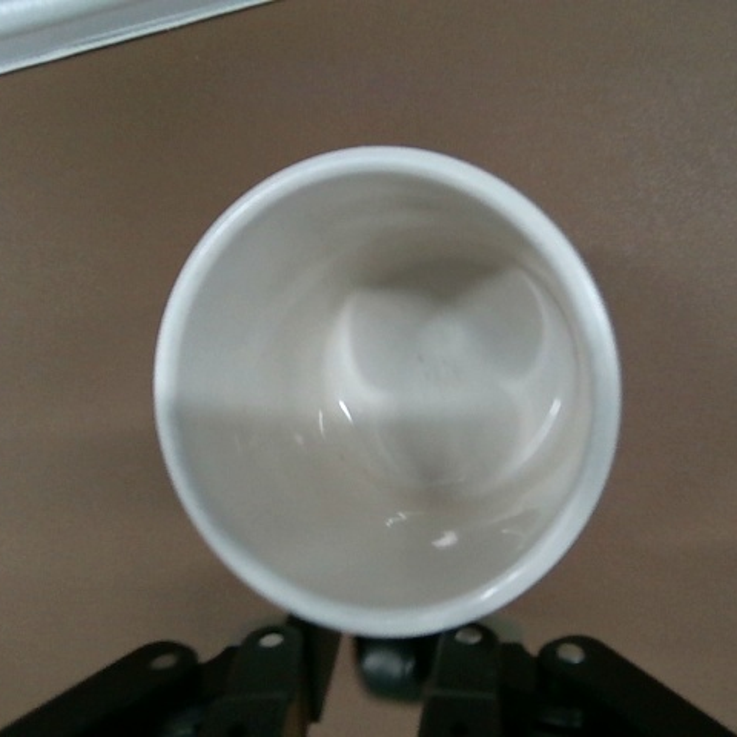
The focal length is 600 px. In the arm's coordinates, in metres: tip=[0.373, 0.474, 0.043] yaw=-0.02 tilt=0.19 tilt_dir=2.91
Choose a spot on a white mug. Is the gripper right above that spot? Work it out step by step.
White mug: at (386, 383)
Spot straight below the gripper: (383, 587)
Gap right in the picture: about -0.007 m
Gap up in the picture: about 0.054 m
Picture right, in the arm's axes = (cos(yaw), sin(yaw)) = (cos(-0.02), sin(-0.02)) = (1.000, -0.020)
Picture up, in the arm's axes = (-sin(yaw), cos(yaw)) = (0.020, 1.000)
Move = gap right * picture right + gap up * picture up = -0.007 * (1.000, -0.020) + 0.054 * (0.020, 1.000) = (-0.006, 0.054) m
Goal = tip + move = (0.373, 0.474) + (-0.006, 0.054) = (0.367, 0.528) m
Distance to move = sqrt((-0.006)^2 + 0.054^2) = 0.054 m
Lined up (within 0.02 m)? 0.054 >= 0.02, so no
